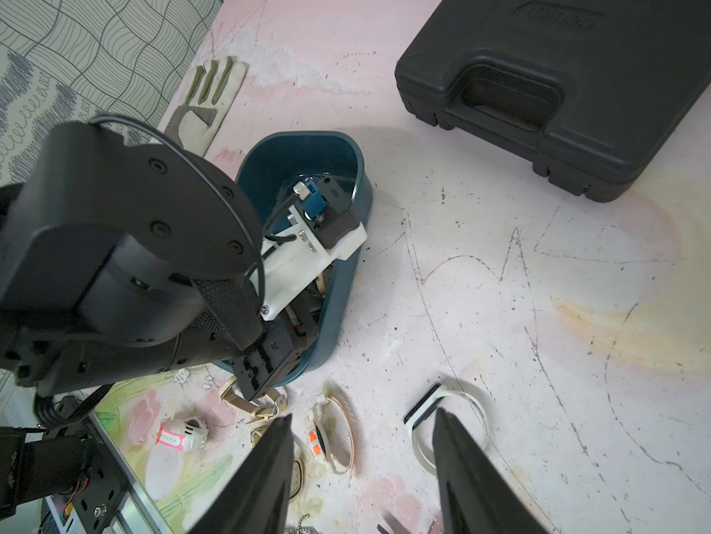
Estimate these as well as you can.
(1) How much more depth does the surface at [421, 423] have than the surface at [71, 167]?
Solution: about 7.0 inches
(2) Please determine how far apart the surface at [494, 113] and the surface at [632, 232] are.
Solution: about 6.0 inches
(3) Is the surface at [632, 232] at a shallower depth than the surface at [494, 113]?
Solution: yes
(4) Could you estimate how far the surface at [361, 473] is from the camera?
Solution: about 11.1 inches
